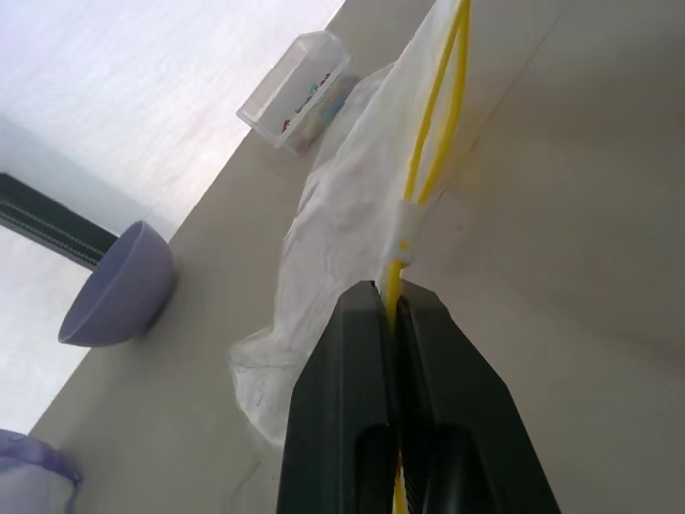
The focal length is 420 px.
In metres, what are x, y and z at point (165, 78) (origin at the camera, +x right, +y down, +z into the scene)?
(-0.286, -0.295, 0.679)

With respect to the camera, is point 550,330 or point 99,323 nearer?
point 550,330

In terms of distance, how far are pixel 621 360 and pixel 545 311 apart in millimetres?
26

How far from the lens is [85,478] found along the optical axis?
0.348 metres

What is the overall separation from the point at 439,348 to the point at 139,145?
29.34 inches

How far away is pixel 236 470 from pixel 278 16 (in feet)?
2.413

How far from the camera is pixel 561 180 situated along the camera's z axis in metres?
0.157

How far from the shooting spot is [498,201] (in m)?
0.172

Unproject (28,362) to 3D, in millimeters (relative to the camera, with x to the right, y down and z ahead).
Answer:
(-529, 171, 708)

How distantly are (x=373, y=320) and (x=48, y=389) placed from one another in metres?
0.857

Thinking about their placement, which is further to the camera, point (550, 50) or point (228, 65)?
point (228, 65)

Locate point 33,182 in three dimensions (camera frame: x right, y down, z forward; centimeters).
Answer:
(-47.4, -12.1, 64.4)

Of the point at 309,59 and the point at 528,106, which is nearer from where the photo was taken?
the point at 528,106

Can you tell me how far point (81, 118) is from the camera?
64.7cm

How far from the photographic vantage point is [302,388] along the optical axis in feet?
0.222

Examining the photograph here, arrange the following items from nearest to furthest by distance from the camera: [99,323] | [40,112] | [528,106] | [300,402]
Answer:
[300,402]
[528,106]
[99,323]
[40,112]

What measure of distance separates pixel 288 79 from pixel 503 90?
249 mm

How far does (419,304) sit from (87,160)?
2.442 ft

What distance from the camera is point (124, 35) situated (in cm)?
63.3

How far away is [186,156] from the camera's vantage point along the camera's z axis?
2.383 ft

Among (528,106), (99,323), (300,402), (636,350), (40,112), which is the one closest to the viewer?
(300,402)

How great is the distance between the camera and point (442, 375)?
65 millimetres

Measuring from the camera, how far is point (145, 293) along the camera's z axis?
16.19 inches
